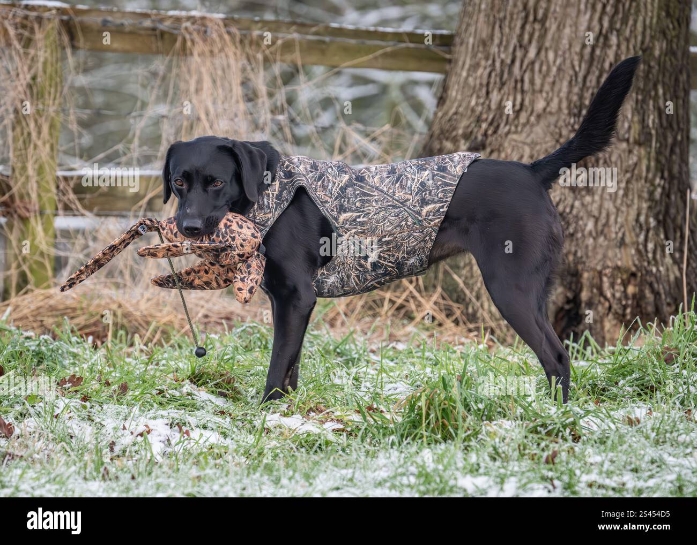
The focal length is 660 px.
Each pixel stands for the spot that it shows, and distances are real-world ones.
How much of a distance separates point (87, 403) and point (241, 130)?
2.56m

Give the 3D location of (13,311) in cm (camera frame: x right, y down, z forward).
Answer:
(-210, 24, 415)

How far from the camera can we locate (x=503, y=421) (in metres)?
2.27

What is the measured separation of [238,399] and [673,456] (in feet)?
5.65

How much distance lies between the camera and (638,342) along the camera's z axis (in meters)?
3.88

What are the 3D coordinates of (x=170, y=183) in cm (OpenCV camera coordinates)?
(-77, -38, 287)

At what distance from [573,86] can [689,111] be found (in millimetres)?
840

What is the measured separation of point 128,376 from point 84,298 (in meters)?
1.50

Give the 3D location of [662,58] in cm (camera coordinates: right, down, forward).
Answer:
(195, -133, 412)

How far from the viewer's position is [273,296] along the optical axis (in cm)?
281

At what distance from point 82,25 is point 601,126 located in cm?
361

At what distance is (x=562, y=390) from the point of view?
264cm

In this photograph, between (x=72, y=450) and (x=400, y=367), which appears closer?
(x=72, y=450)

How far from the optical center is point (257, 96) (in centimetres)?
488

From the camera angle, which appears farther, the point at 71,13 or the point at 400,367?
the point at 71,13

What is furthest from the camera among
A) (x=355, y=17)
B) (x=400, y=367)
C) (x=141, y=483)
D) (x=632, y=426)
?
(x=355, y=17)

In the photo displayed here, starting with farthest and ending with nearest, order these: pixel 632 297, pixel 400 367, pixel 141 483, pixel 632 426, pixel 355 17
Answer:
pixel 355 17 → pixel 632 297 → pixel 400 367 → pixel 632 426 → pixel 141 483

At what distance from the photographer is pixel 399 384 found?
2924mm

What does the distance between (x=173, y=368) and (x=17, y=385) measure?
0.67m

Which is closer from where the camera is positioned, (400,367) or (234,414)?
(234,414)

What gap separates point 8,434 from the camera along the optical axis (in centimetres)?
232

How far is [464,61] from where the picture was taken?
177 inches

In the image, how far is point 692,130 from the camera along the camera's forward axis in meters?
8.80
